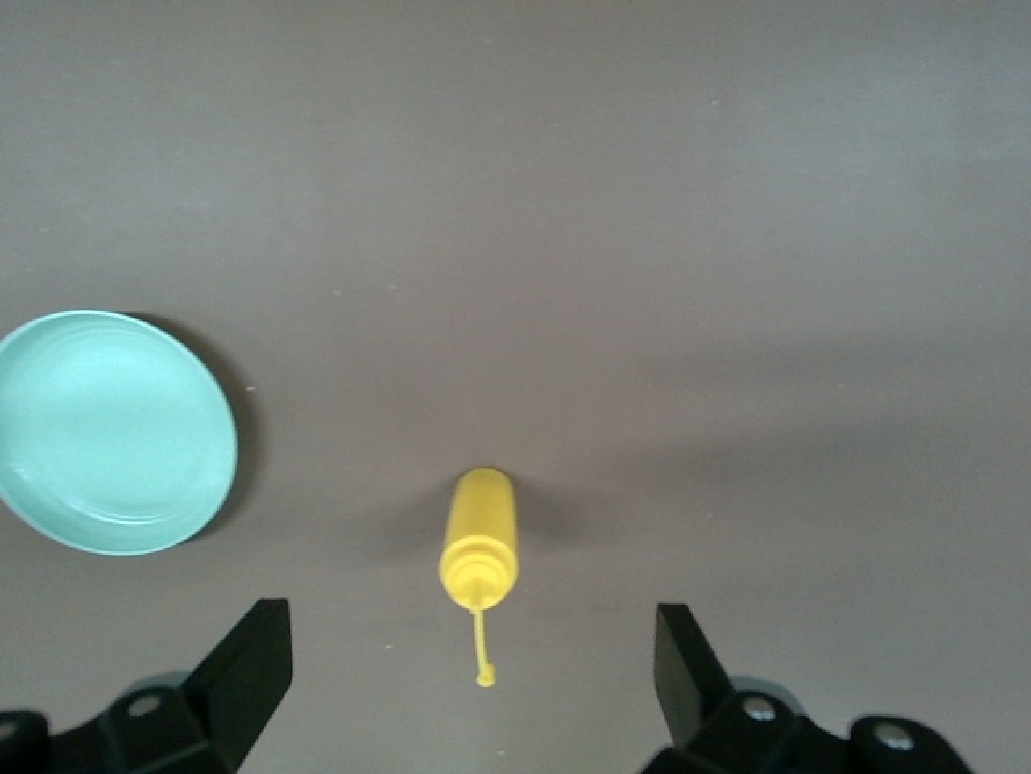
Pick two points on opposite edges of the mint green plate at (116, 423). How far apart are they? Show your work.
Real size ≈ 19.5 cm
Edges: (118, 315), (118, 553)
Size in the image = 553 − 315 = 238 px
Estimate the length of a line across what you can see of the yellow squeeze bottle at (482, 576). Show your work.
Real size ≈ 4.7 cm
Edges: (440, 567), (514, 583)
Size in the image = √((514 − 440)² + (583 − 567)²) = 76 px
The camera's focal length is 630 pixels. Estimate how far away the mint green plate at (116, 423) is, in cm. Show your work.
Distance from the camera = focal length × real size / size in the image = 630 × 19.5 / 238 = 51.6 cm
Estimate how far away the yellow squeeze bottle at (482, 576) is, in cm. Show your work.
Distance from the camera = focal length × real size / size in the image = 630 × 4.7 / 76 = 39.0 cm
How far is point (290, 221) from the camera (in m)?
0.470
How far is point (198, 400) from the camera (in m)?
0.492
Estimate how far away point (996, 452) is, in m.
0.525
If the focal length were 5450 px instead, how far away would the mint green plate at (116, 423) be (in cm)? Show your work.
Distance from the camera = focal length × real size / size in the image = 5450 × 19.5 / 238 = 446.5 cm
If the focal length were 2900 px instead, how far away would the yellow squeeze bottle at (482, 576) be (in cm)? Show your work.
Distance from the camera = focal length × real size / size in the image = 2900 × 4.7 / 76 = 179.3 cm
